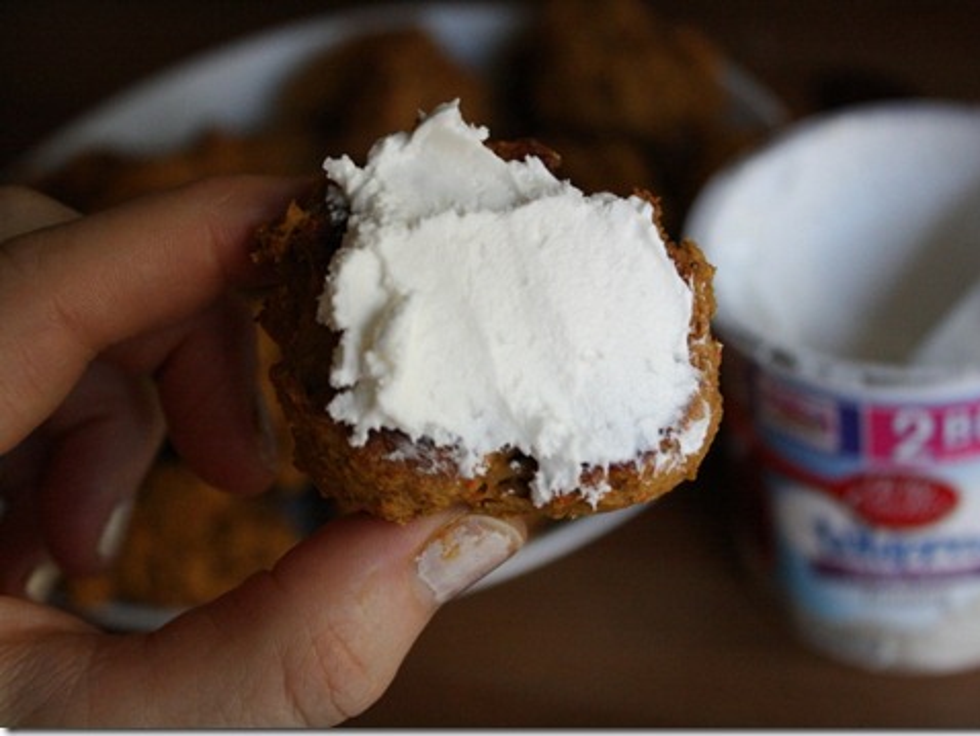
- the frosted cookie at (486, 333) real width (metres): 0.05
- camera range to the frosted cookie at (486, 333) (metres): 0.30
